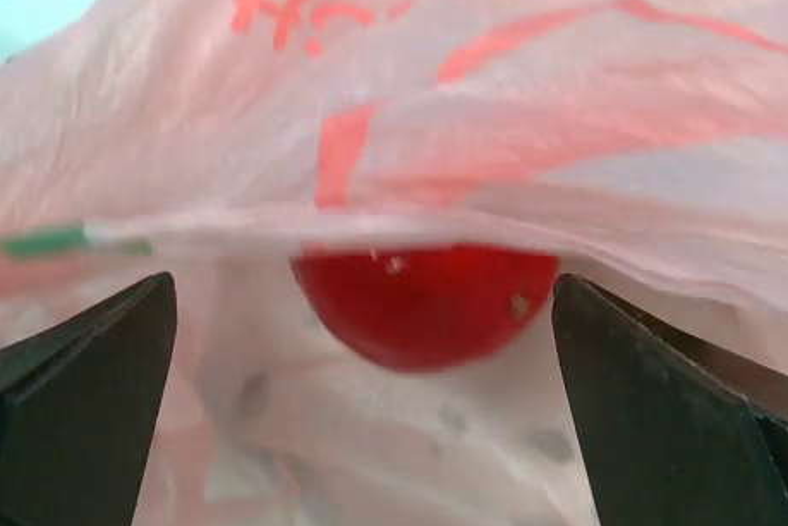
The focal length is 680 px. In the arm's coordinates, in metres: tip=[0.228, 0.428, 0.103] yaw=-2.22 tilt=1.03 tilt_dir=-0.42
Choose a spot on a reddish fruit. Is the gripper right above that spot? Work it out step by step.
Reddish fruit: pixel (418, 311)
Spot straight below the gripper: (399, 292)
Error right in the picture ≈ 0.003 m
Error up in the picture ≈ -0.005 m
Picture right, in the arm's axes = (cos(yaw), sin(yaw)) = (cos(-2.22), sin(-2.22)) = (-0.605, -0.797)
Picture up, in the arm's axes = (-sin(yaw), cos(yaw)) = (0.797, -0.605)
Move = error right × picture right + error up × picture up = 0.003 × (-0.605, -0.797) + (-0.005) × (0.797, -0.605) = (-0.006, 0.001) m
New position = tip + move = (0.228, 0.428) + (-0.006, 0.001) = (0.222, 0.429) m
Distance to move = √((-0.006)² + 0.001²) = 0.006 m
Lined up (within 0.02 m)? 0.006 < 0.02, so yes
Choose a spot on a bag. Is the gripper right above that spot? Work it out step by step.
Bag: pixel (586, 28)
Spot straight below the gripper: (399, 292)
Error right in the picture ≈ 0.045 m
Error up in the picture ≈ 0.079 m
Picture right, in the arm's axes = (cos(yaw), sin(yaw)) = (cos(-2.22), sin(-2.22)) = (-0.605, -0.797)
Picture up, in the arm's axes = (-sin(yaw), cos(yaw)) = (0.797, -0.605)
Move = error right × picture right + error up × picture up = 0.045 × (-0.605, -0.797) + 0.079 × (0.797, -0.605) = (0.036, -0.084) m
New position = tip + move = (0.228, 0.428) + (0.036, -0.084) = (0.264, 0.344) m
Distance to move = √(0.036² + (-0.084)²) = 0.091 m
Lined up (within 0.02 m)? 0.091 ≥ 0.02, so no
